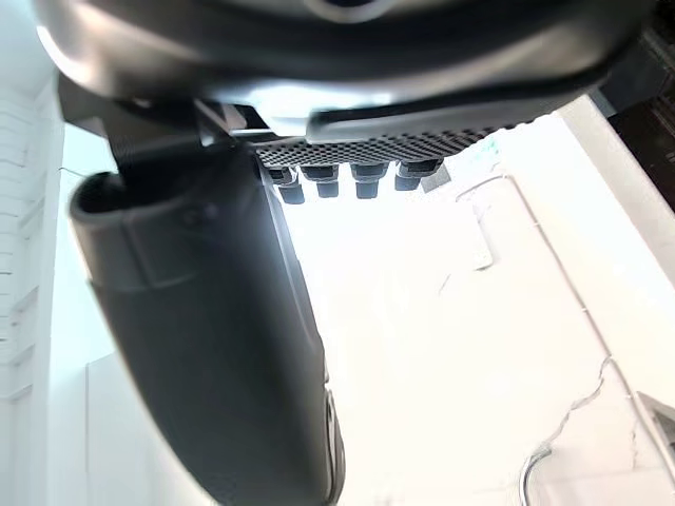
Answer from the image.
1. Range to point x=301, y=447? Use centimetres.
~6.6 centimetres
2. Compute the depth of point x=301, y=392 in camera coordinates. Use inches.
~2.5 inches
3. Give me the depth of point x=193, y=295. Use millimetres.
~50 millimetres
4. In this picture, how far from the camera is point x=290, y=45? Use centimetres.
~4.5 centimetres
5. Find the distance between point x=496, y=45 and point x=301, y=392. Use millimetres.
~68 millimetres
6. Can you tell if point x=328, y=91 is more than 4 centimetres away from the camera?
Yes
